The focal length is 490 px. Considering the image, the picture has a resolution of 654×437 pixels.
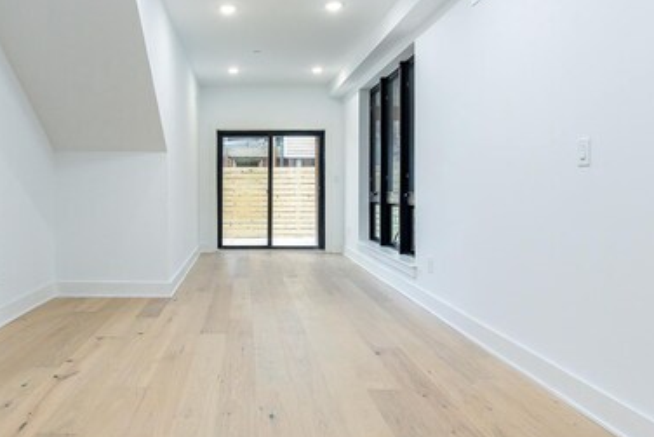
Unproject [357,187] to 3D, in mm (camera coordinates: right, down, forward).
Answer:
(353, -420, 6525)

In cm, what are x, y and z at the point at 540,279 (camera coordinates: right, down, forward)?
(100, 29, 262)

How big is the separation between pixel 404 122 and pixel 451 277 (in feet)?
5.92

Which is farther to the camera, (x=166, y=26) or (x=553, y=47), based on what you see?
(x=166, y=26)

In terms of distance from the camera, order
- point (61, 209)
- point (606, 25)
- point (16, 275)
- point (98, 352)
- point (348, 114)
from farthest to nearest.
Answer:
1. point (348, 114)
2. point (61, 209)
3. point (16, 275)
4. point (98, 352)
5. point (606, 25)

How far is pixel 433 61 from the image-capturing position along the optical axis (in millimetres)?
3898

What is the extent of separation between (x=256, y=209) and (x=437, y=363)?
483cm

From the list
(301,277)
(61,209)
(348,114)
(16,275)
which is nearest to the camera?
(16,275)

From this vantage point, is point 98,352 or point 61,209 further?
point 61,209

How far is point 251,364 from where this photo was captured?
2.59 metres

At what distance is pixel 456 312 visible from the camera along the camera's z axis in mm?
3521

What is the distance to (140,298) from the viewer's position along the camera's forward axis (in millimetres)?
4022

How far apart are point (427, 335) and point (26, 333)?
2.59m

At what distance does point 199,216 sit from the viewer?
689cm

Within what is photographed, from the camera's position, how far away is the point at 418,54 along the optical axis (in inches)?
167

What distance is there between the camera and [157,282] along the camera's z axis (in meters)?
4.10

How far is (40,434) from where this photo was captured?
5.73 ft

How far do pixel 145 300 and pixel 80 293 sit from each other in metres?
0.60

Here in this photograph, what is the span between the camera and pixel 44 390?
2.12m

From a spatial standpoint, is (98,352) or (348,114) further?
(348,114)

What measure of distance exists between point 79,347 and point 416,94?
3.25m

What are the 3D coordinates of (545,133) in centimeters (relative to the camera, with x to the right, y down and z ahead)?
(101, -42, 253)

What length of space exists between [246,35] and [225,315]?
2806 mm
